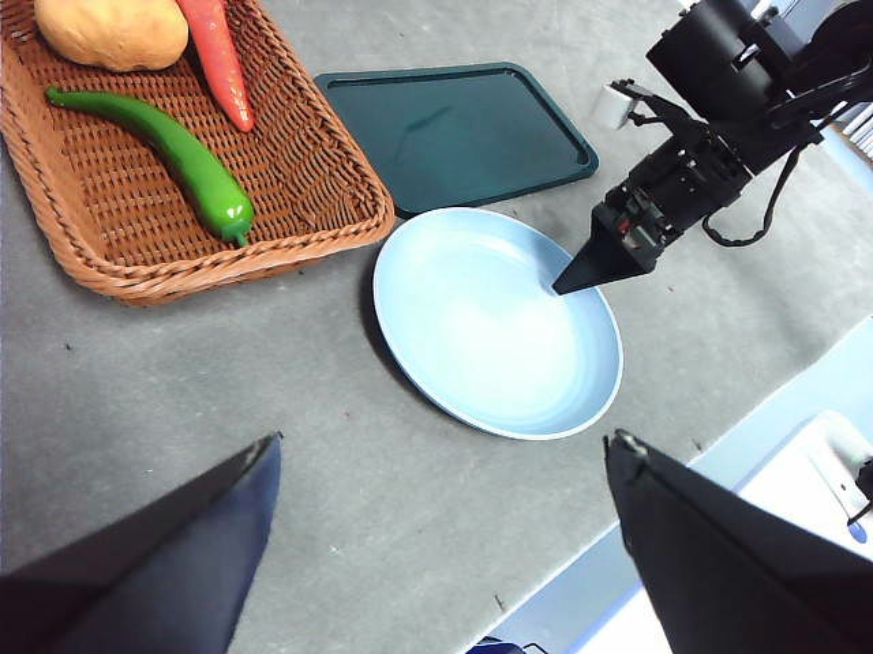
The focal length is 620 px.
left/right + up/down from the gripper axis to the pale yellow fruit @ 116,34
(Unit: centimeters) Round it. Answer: 21cm left; 11cm up
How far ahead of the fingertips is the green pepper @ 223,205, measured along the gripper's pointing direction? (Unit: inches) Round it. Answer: 10in
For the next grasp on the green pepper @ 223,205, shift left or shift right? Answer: left
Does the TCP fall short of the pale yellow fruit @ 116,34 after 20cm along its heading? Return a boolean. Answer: true
